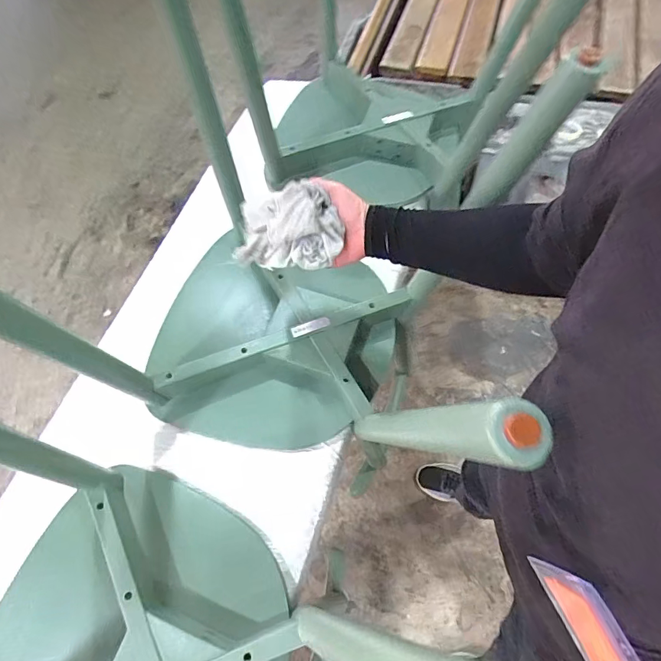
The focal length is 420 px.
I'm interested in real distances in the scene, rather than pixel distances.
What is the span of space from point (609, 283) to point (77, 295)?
1866 millimetres

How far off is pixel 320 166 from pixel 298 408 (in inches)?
20.41

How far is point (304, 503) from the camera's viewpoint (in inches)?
25.52

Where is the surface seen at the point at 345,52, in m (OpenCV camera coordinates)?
(0.089, -1.648, 2.469)

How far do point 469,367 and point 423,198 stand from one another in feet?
2.364

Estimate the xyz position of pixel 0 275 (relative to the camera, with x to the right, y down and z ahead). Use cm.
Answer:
(-137.6, -22.8, 173.8)

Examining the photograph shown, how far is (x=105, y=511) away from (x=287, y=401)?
0.301 metres

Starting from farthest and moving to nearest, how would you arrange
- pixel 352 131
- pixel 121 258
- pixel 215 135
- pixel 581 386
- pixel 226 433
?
1. pixel 121 258
2. pixel 352 131
3. pixel 226 433
4. pixel 215 135
5. pixel 581 386

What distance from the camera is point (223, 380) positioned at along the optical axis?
687 mm

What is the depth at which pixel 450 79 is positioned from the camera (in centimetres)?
123.3

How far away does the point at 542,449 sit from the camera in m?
0.236

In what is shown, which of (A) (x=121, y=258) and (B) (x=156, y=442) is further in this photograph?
(A) (x=121, y=258)

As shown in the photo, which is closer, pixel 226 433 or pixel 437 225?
pixel 437 225

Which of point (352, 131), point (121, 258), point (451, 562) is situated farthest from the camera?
point (121, 258)

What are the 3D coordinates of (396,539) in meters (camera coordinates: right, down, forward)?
(0.193, 0.611, 1.221)

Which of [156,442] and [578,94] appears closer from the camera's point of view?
[578,94]

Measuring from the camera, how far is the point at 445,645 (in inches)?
42.90

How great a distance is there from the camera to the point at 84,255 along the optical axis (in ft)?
6.020

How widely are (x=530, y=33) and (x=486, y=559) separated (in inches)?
49.99

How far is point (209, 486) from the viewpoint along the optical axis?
65.8 cm

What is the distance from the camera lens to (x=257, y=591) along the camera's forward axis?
583 mm

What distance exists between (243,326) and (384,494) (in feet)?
2.541

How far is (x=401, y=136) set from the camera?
891 mm
